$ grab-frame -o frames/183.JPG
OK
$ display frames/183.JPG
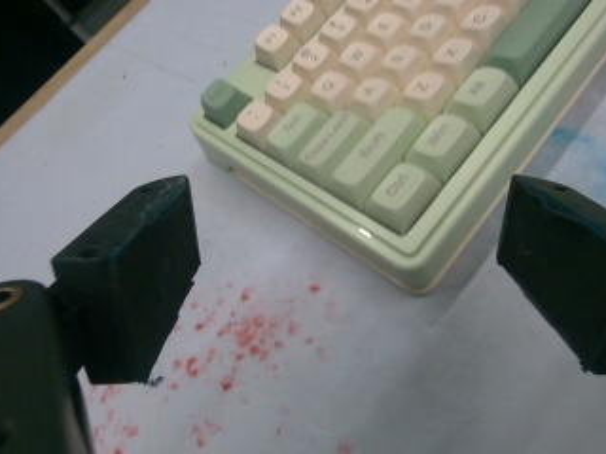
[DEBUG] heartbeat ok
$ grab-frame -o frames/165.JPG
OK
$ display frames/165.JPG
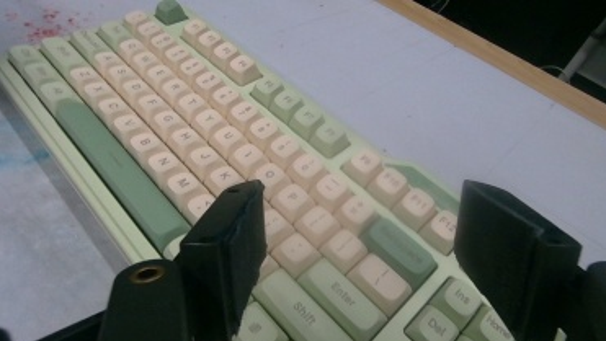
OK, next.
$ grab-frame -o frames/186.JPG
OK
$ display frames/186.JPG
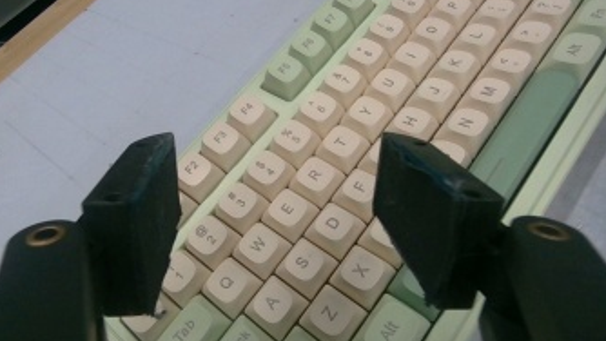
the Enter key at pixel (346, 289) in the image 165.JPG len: 1.5 inches.
